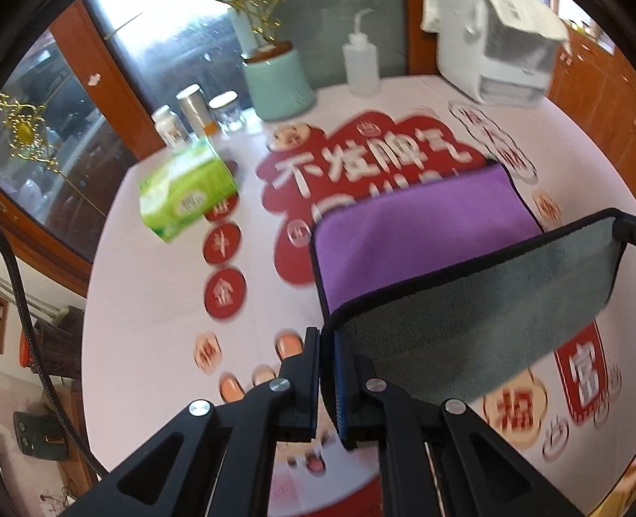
<question>Tell me which of point (321,460) and point (296,62) is more distant from the lens.</question>
<answer>Point (296,62).</answer>
<question>Can you tell if point (256,395) is more than 3.3 cm away from the camera?</question>
<answer>Yes.</answer>
<question>So how far away from us is point (193,398) in this picture? No need to be exact.</question>
<answer>22 cm.</answer>
<question>So how far away from us is point (293,182) in this picture? No need to be exact.</question>
<answer>33 cm.</answer>
<question>Quick one: depth of point (477,243)? No need to be exact.</question>
<answer>24 cm.</answer>
<question>How far from the camera would you say point (491,101) is? No need to be exact.</question>
<answer>37 cm.</answer>
